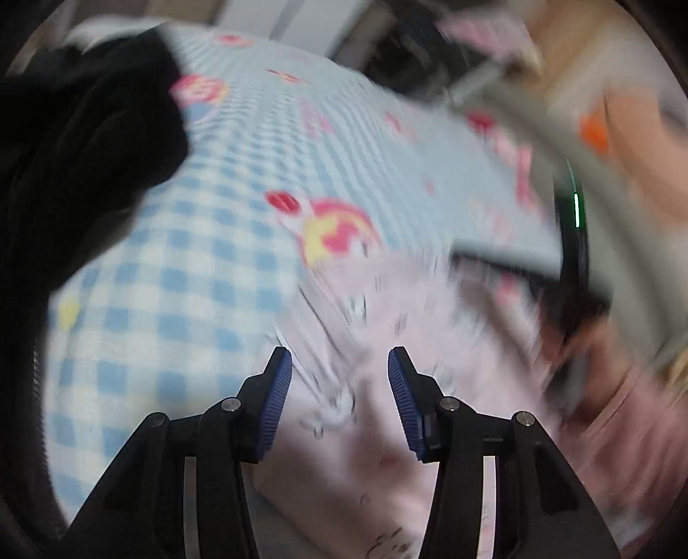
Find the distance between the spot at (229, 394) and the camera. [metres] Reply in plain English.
The spot at (229, 394) has a depth from the camera of 0.107 m.
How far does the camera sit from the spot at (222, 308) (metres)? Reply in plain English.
Relative to the camera, the spot at (222, 308) sits at a depth of 0.130 m.
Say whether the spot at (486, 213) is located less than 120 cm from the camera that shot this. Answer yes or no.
yes
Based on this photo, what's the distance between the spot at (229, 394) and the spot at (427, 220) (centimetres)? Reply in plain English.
As the crow flies, the spot at (229, 394) to the spot at (427, 220) is 34.8 cm.
